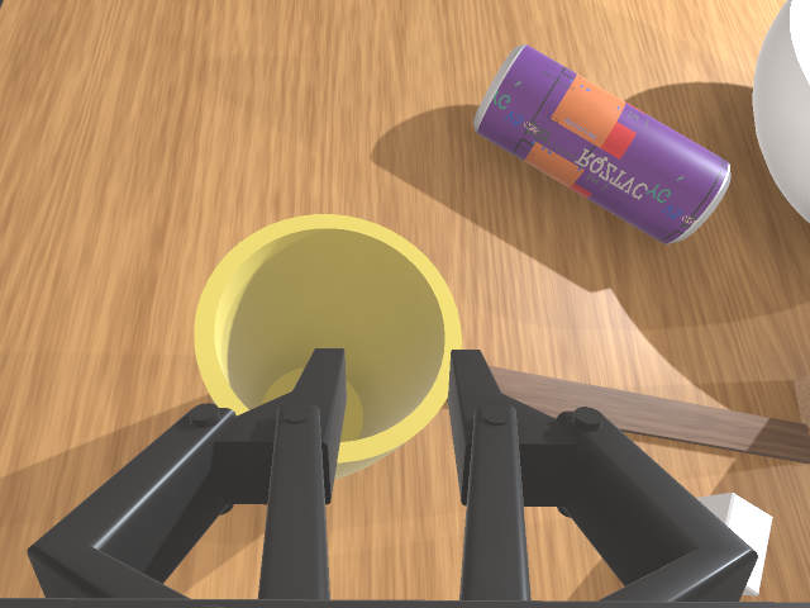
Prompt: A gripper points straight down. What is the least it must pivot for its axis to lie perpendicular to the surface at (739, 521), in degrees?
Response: 0 deg

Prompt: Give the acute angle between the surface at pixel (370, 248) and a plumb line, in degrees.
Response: 1 deg

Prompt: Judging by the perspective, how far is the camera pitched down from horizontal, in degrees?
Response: 63 deg

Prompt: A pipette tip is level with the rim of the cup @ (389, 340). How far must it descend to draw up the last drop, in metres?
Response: 0.11 m

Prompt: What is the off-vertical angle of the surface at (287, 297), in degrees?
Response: 3 deg

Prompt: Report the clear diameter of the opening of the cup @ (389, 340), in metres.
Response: 0.06 m

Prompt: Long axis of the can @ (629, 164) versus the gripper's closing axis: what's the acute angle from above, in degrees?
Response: 29 deg

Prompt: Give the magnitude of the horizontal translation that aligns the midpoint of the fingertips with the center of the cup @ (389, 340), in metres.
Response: 0.02 m

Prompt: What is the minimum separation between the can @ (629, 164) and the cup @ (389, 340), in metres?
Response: 0.15 m

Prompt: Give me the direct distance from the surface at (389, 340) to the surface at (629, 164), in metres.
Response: 0.17 m

